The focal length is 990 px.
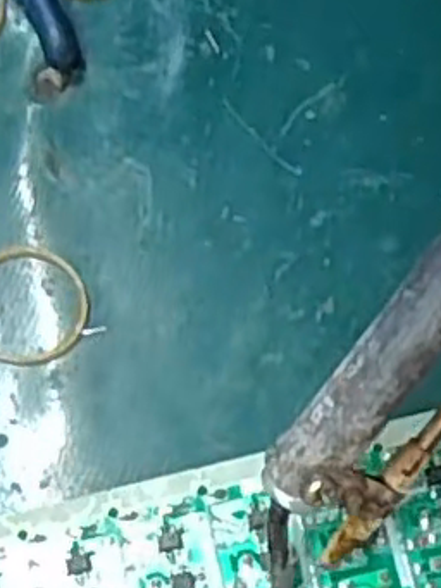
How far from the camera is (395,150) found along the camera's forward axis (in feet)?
0.80

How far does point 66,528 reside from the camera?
0.674 ft

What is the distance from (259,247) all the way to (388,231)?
3.1cm

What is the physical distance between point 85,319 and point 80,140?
0.156ft

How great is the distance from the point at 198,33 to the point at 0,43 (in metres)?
0.05

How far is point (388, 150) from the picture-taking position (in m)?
0.24

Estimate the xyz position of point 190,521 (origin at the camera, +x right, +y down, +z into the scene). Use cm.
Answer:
(-0.6, 4.8, 20.4)

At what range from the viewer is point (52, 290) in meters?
0.24

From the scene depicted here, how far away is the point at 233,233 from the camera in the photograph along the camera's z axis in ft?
0.78

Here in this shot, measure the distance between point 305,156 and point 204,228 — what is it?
0.103 ft

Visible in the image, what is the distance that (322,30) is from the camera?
257 mm

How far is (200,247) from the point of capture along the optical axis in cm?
23.9

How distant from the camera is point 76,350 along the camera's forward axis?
23.0 centimetres

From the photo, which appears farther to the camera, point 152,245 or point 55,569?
point 152,245

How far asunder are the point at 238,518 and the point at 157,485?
1.9cm

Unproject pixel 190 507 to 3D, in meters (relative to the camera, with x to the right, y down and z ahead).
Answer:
(-0.006, 0.045, 0.205)

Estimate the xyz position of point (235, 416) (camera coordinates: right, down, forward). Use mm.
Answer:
(3, 28, 221)

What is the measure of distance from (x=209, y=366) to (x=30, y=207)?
0.196 feet

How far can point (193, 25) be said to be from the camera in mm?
260
